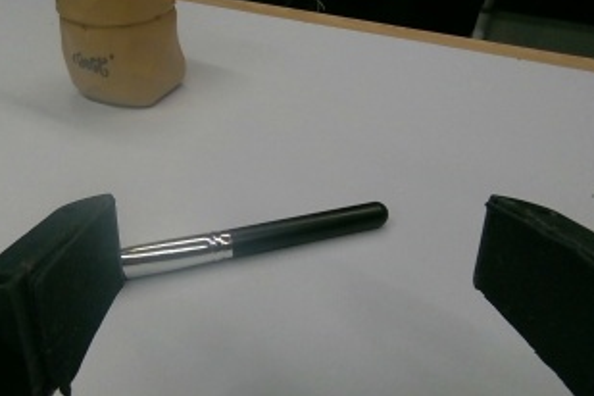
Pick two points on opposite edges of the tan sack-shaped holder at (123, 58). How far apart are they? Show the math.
Real span ≈ 7.8 cm
Edges: (61, 44), (176, 29)
Span in pixels = √((176 − 61)² + (44 − 29)²) = 116 px
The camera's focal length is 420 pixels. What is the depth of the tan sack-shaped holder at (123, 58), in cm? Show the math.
Distance = focal length × real span ÷ span in pixels = 420 × 7.8 ÷ 116 = 28.2 cm
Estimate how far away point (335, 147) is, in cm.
25.2
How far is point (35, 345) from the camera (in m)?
0.06
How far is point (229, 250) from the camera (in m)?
0.18
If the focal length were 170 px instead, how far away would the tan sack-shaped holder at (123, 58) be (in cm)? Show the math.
Distance = focal length × real span ÷ span in pixels = 170 × 7.8 ÷ 116 = 11.4 cm
